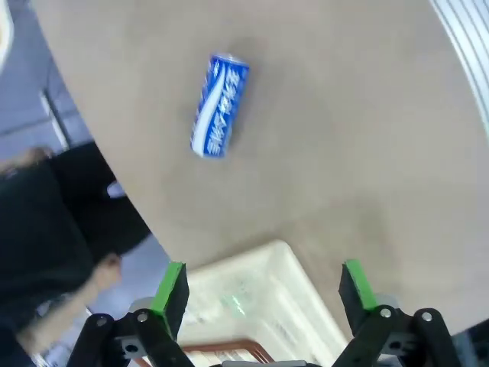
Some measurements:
Planning a pinch grasp: is the blue can near (226, 76) narrower than the 30 millimeters finger gap? Answer yes or no.
no
